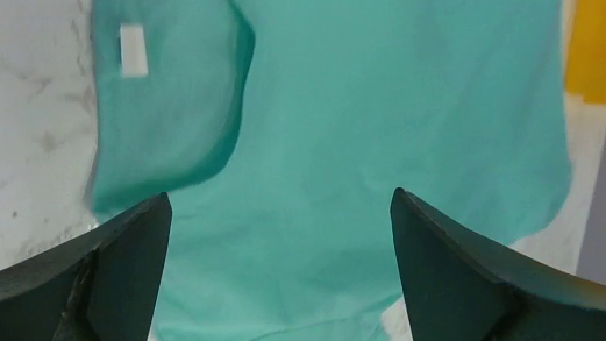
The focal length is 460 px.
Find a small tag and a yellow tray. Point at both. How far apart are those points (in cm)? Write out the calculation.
Small tag: at (130, 34), depth ≈ 24.5 cm
Yellow tray: at (600, 72), depth ≈ 52.0 cm
Gap across the image ≈ 44.9 cm
Depth gap = 52.0 - 24.5 = 27.5 cm
Straight-line distance = √(gap across the image² + depth gap²) = √(44.9² + 27.5²) = 52.7 cm
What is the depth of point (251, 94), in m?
0.295
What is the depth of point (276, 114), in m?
0.309
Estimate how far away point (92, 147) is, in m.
0.242
